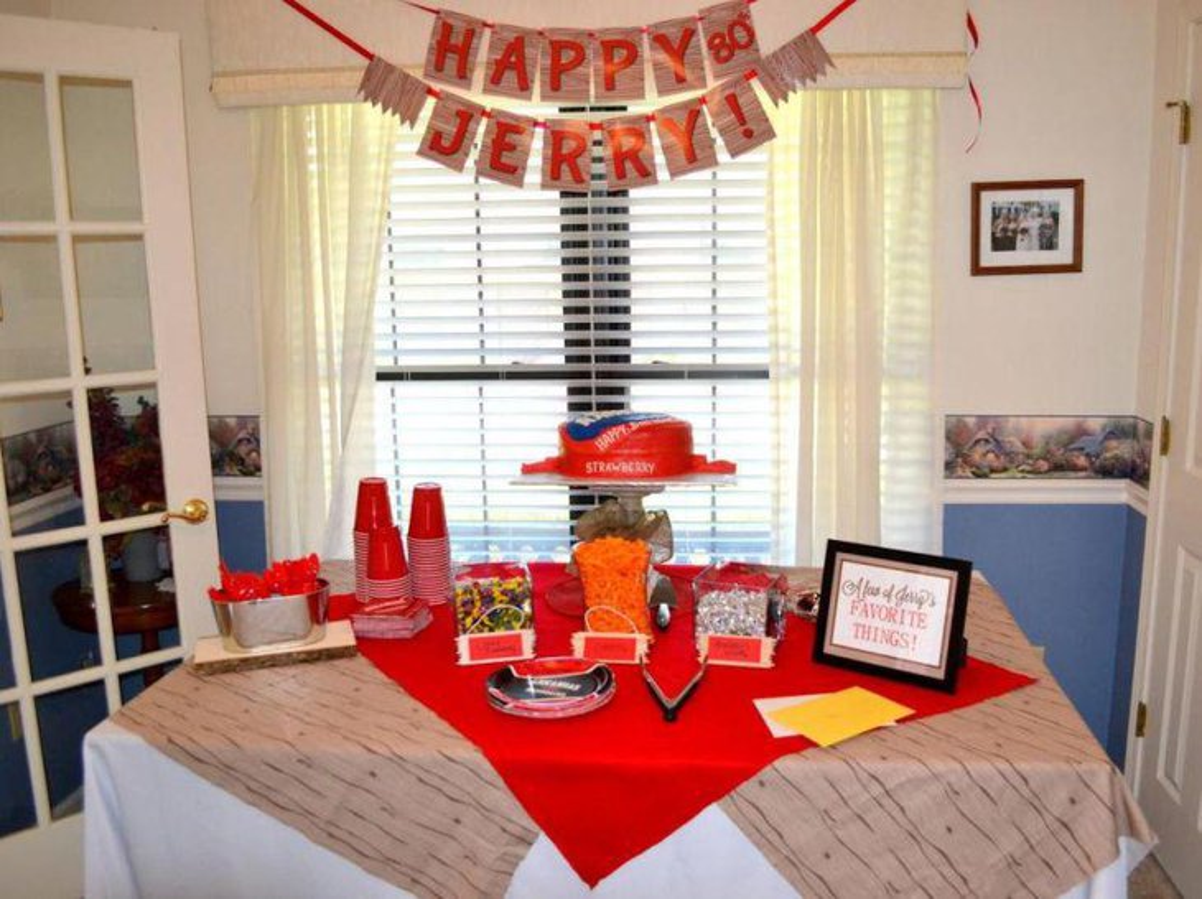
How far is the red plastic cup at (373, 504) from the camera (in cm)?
203.7
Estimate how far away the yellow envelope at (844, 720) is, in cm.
161.0
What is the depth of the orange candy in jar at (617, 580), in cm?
191.0
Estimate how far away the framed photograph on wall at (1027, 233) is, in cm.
291.6
